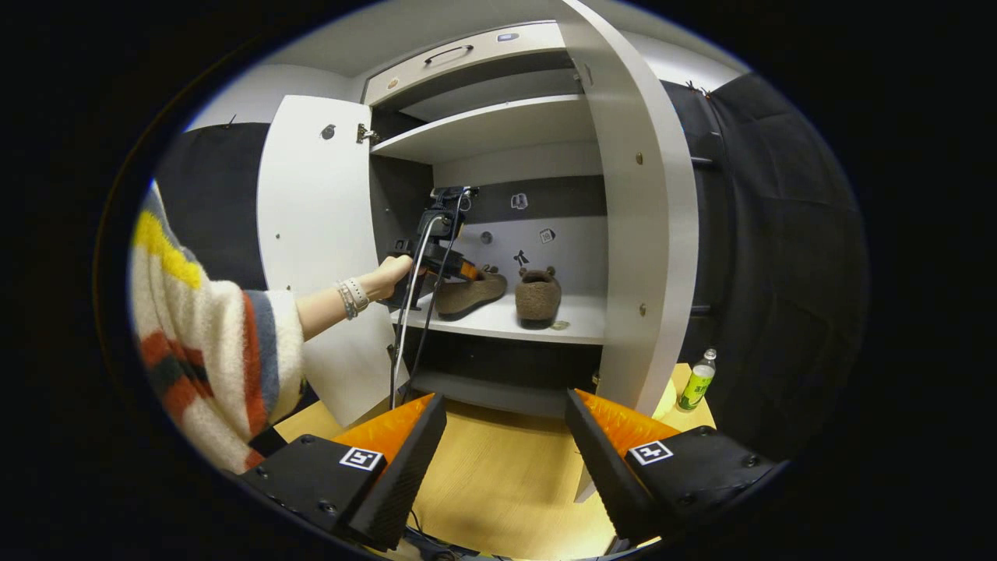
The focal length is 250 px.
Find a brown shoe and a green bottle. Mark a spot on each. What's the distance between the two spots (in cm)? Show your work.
Brown shoe: pixel (538, 289), depth: about 42.3 cm
Green bottle: pixel (701, 376), depth: about 39.1 cm
Difference in the image plane: about 45.4 cm
Depth difference = 42.3 - 39.1 = 3.2 cm
Distance = sqrt(difference in the image plane^2 + depth difference^2) = sqrt(45.4^2 + 3.2^2) = 45.5 cm
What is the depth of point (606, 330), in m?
0.344
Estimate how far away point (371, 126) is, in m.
0.425
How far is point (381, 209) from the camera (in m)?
0.517
